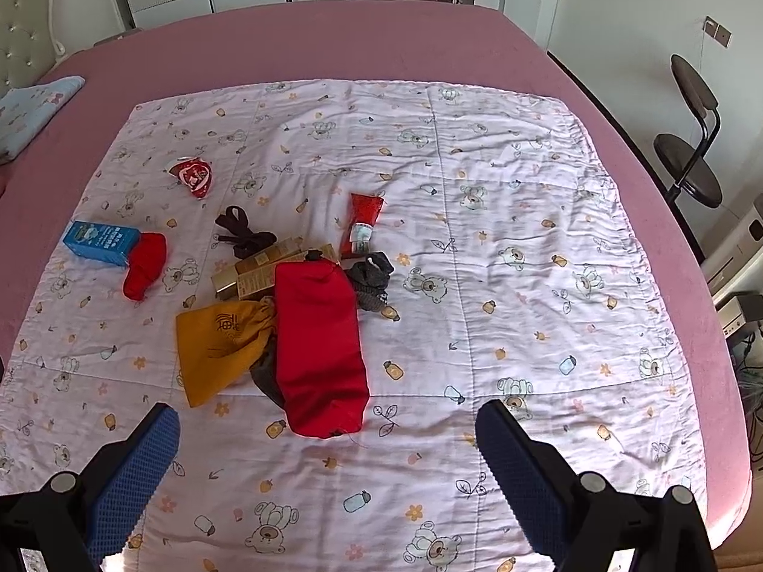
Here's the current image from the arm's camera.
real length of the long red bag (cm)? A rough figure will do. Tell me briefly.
About 18 cm.
